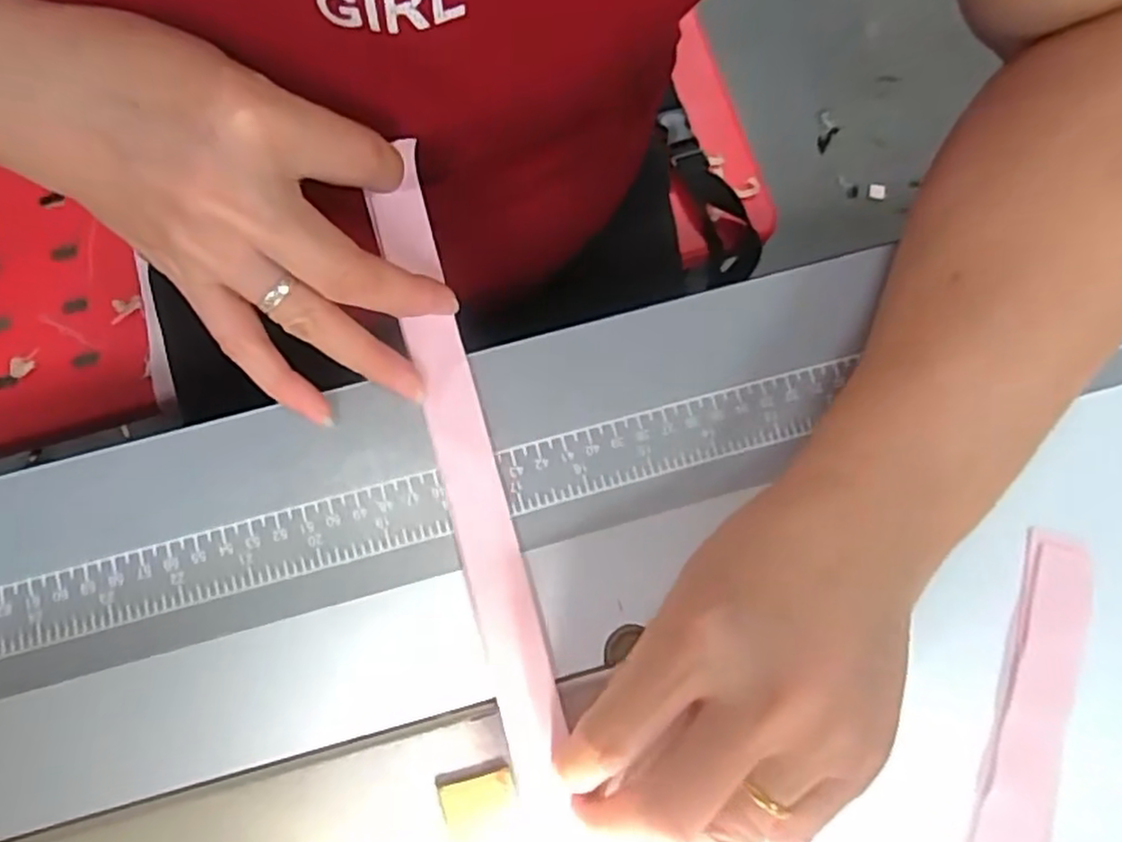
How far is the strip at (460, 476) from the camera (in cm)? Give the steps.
Edge pixels: (398, 185), (555, 803)
Real size ≈ 23.5 cm
Size in the image = sqrt((555 - 398)^2 + (803 - 185)^2) = 638 px
Focal length ≈ 710 px
Depth = focal length * real size / size in the image = 710 * 23.5 / 638 = 26.2 cm
